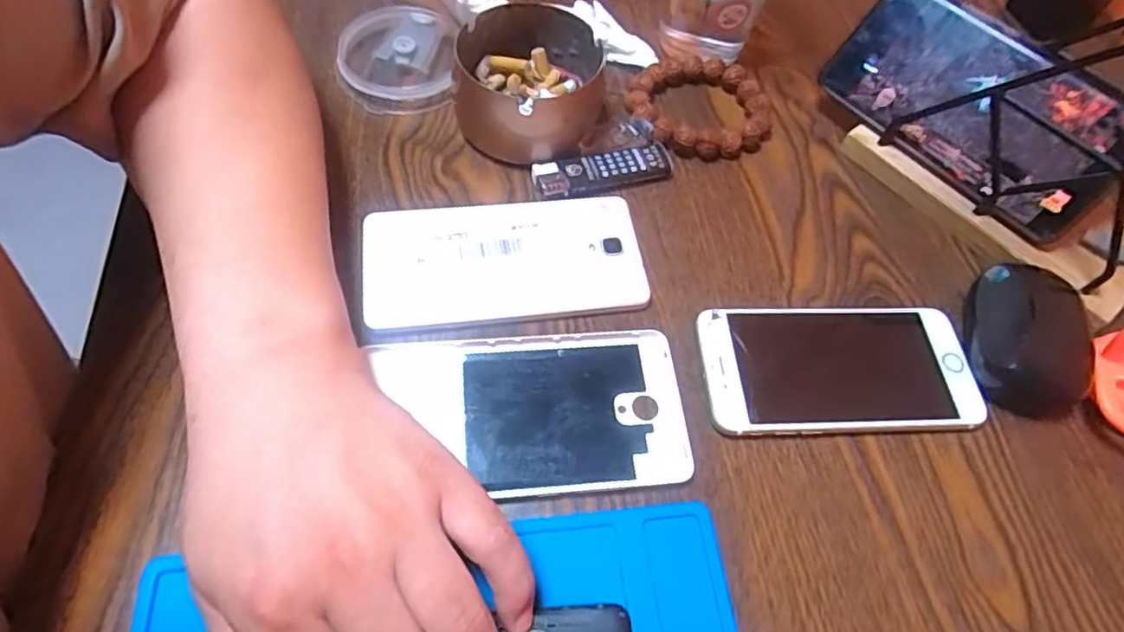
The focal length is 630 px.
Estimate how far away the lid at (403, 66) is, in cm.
39.7
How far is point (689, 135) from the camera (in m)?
0.389
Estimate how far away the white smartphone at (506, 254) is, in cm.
32.8
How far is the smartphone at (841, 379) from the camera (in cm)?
31.1
